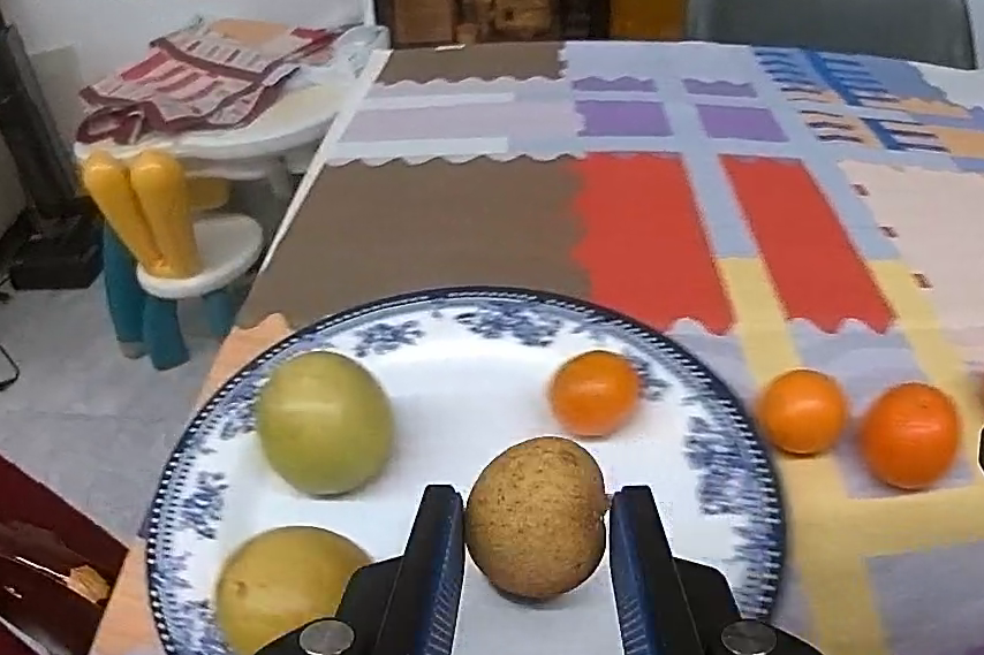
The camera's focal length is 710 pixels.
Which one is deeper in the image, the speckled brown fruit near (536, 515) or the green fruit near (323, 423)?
The green fruit sits farther back.
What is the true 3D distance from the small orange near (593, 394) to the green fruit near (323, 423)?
roughly 3.7 in
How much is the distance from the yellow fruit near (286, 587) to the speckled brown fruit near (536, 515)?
That's roughly 3.5 in.
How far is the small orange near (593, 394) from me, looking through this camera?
Estimated at 9.7 in.
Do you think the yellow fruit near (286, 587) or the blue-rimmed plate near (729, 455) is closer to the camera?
It looks like the yellow fruit is nearer.
